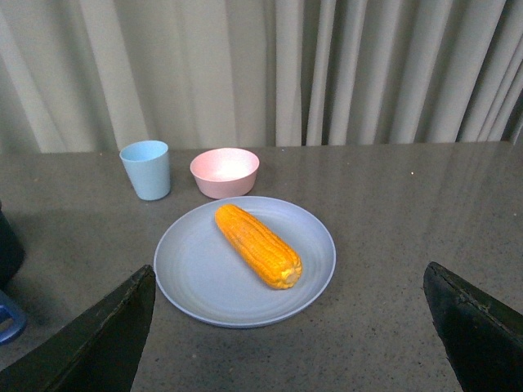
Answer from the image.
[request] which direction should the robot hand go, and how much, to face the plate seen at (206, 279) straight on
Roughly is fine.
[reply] Left 8 cm, down 21 cm
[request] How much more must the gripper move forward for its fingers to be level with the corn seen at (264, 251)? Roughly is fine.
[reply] 22 cm
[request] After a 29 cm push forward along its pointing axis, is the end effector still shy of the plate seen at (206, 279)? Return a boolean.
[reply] False
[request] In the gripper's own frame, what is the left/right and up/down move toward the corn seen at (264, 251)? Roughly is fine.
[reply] Left 1 cm, down 17 cm
